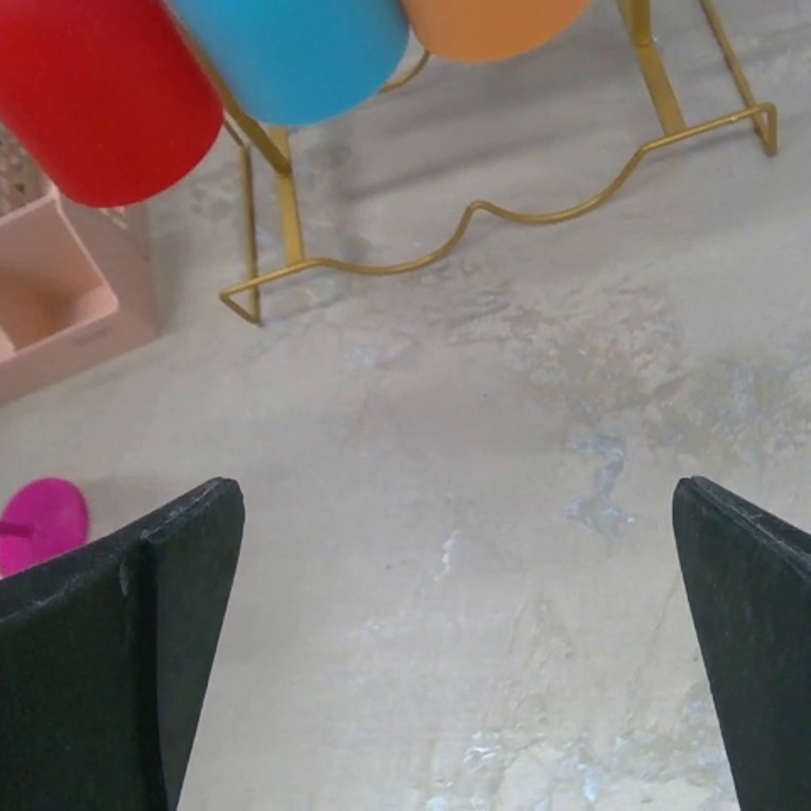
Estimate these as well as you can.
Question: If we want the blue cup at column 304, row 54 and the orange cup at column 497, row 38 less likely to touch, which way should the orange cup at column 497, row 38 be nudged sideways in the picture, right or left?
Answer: right

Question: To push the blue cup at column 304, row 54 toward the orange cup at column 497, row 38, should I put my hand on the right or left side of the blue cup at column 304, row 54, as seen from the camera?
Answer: left

